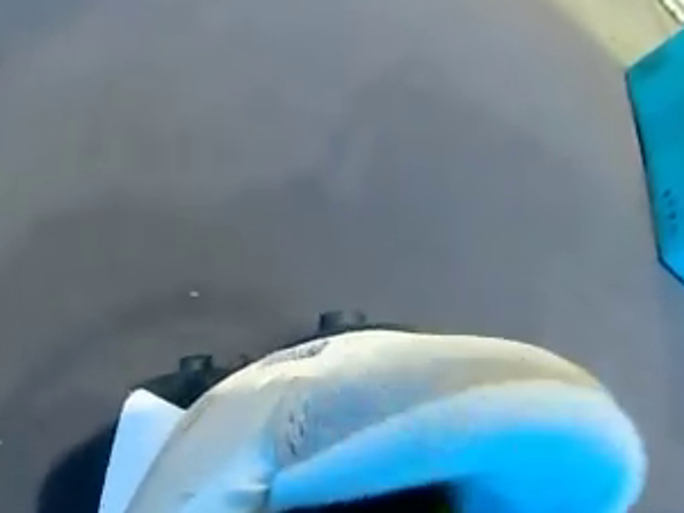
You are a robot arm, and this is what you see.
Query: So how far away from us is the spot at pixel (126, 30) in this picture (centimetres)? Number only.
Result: 20
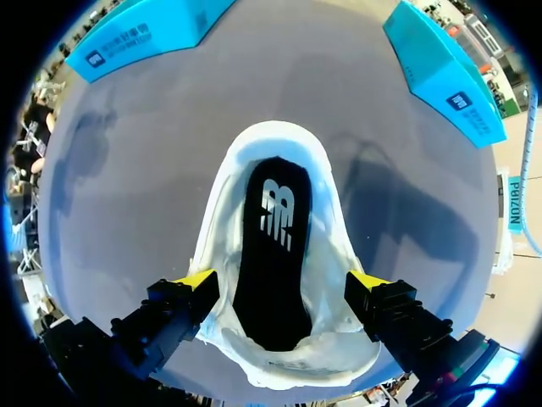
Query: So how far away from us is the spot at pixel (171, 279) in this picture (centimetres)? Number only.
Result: 18
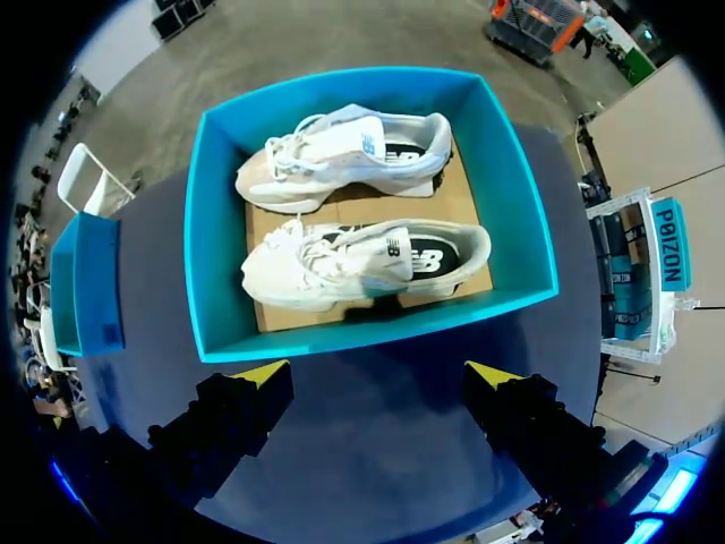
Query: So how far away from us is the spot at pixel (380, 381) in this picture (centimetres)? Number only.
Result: 32
